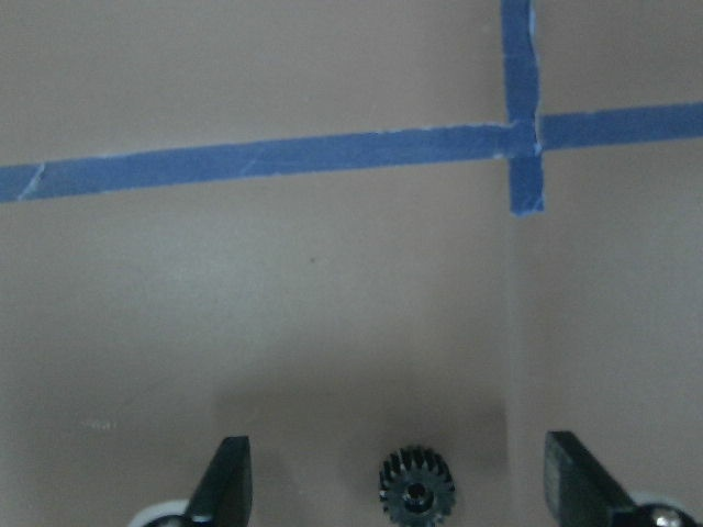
depth of the surface at (448, 366): 15 centimetres
the surface at (611, 248) distance to camera: 15 centimetres
depth to the surface at (375, 456): 16 centimetres
viewer distance to the surface at (609, 361): 15 centimetres
